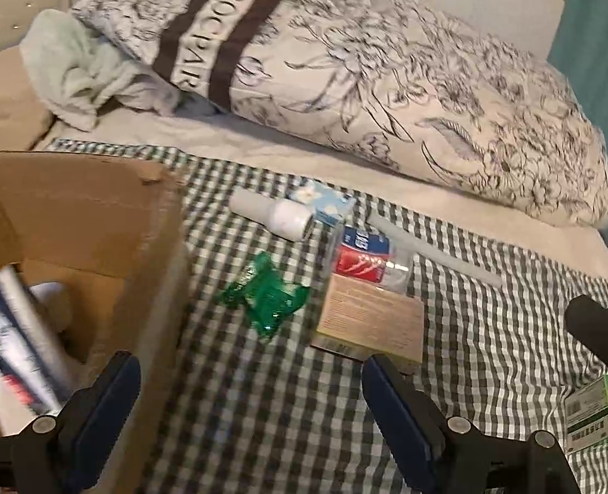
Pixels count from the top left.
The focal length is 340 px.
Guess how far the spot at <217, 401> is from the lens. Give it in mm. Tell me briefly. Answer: From the viewpoint of this photo, the spot at <217, 401> is 248 millimetres away.
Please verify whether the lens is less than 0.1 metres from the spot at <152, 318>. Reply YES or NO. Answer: NO
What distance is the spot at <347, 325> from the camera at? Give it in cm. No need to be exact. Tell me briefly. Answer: The depth of the spot at <347, 325> is 29 centimetres.
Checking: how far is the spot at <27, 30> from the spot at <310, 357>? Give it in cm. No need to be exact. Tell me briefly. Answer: The 3D distance between the spot at <27, 30> and the spot at <310, 357> comes to 152 centimetres.
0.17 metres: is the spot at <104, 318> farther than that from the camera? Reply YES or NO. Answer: YES
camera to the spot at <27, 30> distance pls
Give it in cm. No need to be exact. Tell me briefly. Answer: The depth of the spot at <27, 30> is 77 centimetres.
